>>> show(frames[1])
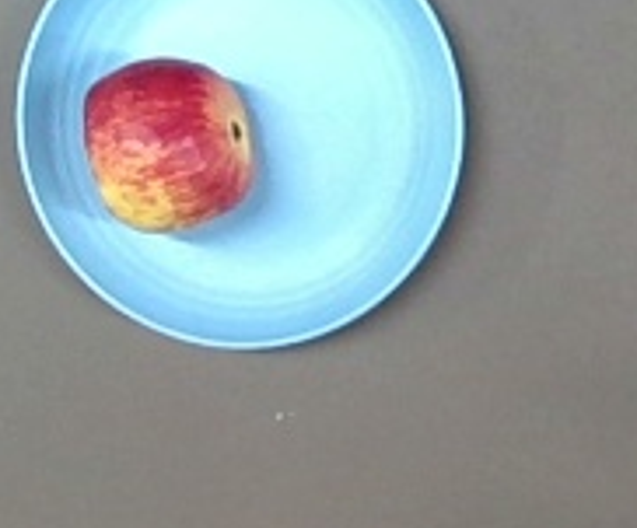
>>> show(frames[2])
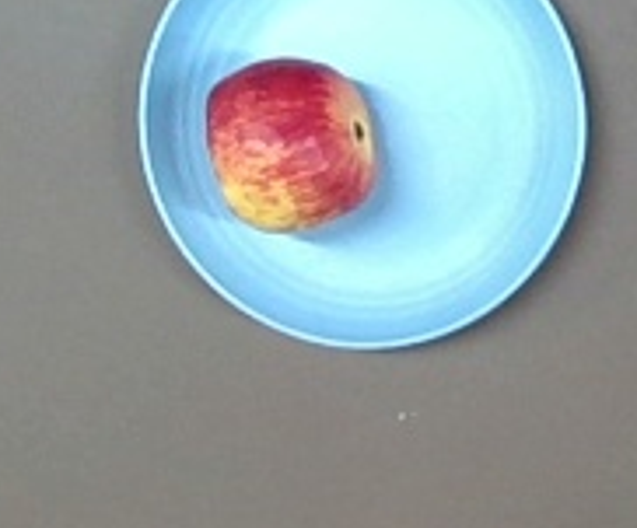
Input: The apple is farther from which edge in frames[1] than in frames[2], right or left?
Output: Right.
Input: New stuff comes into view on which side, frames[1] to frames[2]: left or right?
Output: Left.
